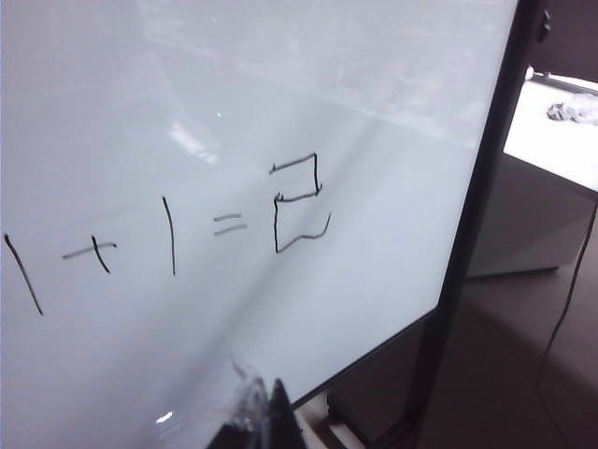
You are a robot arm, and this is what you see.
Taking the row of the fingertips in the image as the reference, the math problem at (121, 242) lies above it.
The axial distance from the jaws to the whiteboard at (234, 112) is 249 millimetres.
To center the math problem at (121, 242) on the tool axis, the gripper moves 124 millimetres to the left and 78 millimetres down.
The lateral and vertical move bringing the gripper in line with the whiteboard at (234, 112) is 46 millimetres to the left and 0 millimetres up.
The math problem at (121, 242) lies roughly 242 millimetres from the fingertips.
